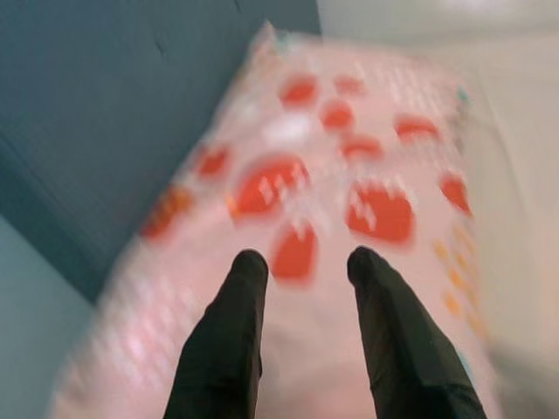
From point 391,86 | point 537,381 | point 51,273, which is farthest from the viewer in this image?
point 391,86

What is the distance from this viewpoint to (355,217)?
1.018ft

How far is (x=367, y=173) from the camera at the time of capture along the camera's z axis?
345mm

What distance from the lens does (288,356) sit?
26.1 cm

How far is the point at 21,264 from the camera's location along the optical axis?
0.351 metres

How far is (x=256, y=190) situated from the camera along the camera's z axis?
337mm

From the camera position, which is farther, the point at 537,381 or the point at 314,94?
the point at 314,94

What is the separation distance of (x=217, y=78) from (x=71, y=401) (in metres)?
0.418

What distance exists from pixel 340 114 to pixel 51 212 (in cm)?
30.5

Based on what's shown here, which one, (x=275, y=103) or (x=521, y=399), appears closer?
(x=521, y=399)

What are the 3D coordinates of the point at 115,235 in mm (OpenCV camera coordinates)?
(-163, 25, 347)

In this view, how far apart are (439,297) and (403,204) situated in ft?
0.290

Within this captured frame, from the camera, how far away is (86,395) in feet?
1.002

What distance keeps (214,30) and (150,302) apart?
391 mm

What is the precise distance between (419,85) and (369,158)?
0.208m

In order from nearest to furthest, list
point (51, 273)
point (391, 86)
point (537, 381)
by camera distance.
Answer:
point (537, 381) → point (51, 273) → point (391, 86)

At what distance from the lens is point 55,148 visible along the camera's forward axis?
11.64 inches

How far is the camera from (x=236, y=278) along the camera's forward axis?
8.5 cm

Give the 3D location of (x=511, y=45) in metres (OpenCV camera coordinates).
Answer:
(0.537, -0.386, 0.830)

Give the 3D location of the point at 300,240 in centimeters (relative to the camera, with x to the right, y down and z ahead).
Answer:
(1.4, 2.6, 29.9)

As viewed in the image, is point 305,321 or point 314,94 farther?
point 314,94

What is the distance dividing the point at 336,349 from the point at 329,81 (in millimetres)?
336

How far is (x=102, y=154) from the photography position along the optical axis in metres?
0.335
